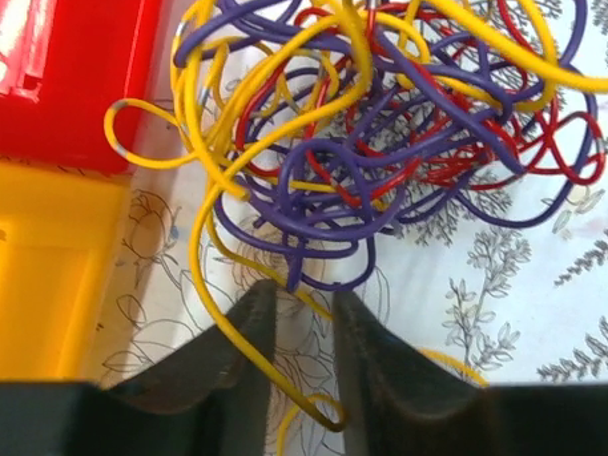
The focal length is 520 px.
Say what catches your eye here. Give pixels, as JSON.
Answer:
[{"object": "yellow strand", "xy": [228, 331]}]

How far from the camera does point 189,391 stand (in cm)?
7.2

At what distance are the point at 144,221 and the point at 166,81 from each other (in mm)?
39

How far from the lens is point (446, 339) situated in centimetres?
15.6

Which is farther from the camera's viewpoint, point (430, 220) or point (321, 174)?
point (430, 220)

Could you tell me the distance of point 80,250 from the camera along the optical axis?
113mm

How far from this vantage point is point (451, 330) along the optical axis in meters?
0.156

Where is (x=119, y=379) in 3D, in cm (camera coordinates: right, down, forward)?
(-5.4, 4.5, 15.3)

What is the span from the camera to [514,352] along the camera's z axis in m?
0.157

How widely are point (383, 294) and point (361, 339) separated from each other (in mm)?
57

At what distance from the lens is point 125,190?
0.119m

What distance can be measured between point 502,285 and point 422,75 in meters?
0.085

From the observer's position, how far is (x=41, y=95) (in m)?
0.098

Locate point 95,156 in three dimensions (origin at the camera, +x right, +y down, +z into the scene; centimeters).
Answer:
(-4.4, -1.5, 10.9)

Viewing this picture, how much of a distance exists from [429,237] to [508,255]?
25mm

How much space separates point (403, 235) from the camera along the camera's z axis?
0.152 metres

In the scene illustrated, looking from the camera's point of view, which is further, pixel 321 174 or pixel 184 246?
pixel 184 246
